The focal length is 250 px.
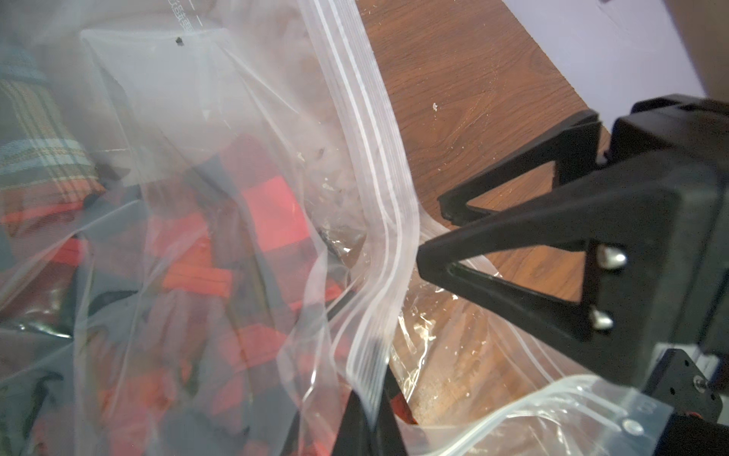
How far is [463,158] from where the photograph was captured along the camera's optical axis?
0.28 metres

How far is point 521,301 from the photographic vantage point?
10.0 centimetres

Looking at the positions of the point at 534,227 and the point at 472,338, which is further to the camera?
the point at 472,338

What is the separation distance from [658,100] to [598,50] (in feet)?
1.24

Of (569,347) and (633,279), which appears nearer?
(633,279)

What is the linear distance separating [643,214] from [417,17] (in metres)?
0.37

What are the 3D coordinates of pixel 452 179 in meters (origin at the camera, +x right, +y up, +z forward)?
(0.094, 0.060, 0.274)

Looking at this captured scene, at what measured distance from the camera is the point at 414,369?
213 mm

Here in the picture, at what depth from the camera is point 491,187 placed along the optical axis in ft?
0.46

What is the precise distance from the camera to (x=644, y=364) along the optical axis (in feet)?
0.26

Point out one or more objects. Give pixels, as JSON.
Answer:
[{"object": "red-and-black shirt", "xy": [272, 213]}]

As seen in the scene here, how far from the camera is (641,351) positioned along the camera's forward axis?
7.7 cm

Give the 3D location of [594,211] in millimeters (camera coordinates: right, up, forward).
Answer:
(63, 7, 70)

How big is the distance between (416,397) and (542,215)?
18.1 centimetres

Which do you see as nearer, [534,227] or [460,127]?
[534,227]

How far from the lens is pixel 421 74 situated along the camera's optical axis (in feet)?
0.99

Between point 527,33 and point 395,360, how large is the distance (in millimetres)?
470

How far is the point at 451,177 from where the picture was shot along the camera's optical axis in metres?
0.27
